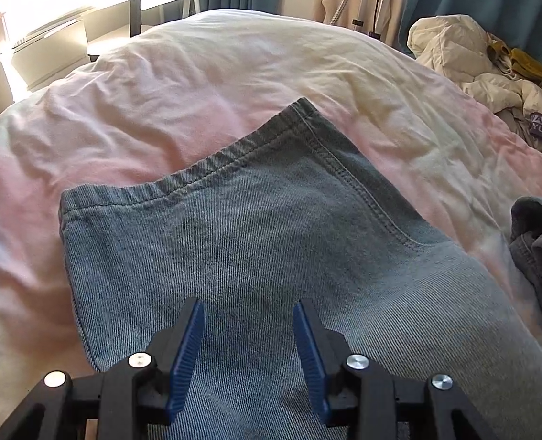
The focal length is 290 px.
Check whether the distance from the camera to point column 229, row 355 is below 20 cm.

yes

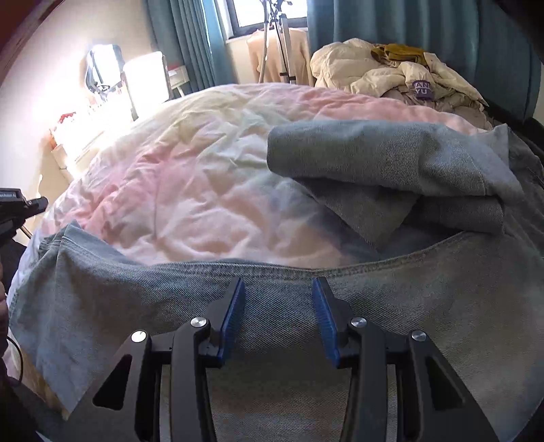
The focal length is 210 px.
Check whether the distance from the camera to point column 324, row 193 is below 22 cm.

yes

